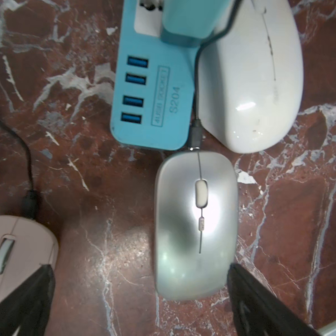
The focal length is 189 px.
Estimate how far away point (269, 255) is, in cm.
16.2
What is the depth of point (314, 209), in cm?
16.2
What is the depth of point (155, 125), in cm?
11.8
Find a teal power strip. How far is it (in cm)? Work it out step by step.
Position in the image: (149, 95)
Edge pixels: (116, 70), (193, 79)
Apparent span = √((193 - 116)² + (79 - 70)²) = 78 px
Physical span ≈ 4.8 cm
Distance from the camera = focal length · physical span / apparent span = 189 · 4.8 / 78 = 11.6 cm
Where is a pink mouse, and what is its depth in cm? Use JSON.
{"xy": [3, 262], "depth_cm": 11.8}
